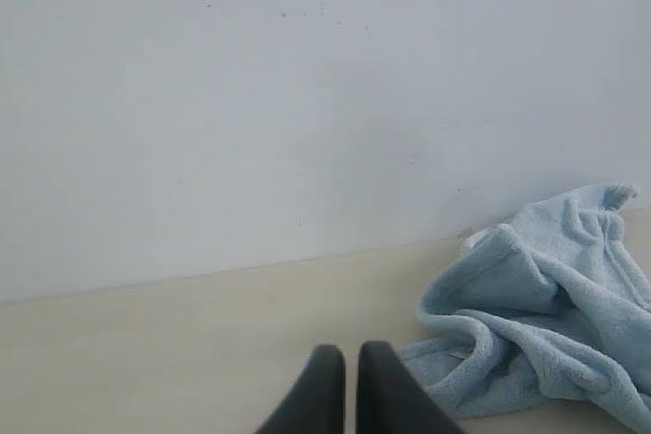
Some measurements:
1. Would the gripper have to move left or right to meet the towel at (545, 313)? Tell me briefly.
right
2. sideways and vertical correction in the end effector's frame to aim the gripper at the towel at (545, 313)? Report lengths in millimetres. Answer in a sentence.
Go 176 mm right and 162 mm down.
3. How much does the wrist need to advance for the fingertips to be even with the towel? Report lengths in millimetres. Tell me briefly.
377 mm more.
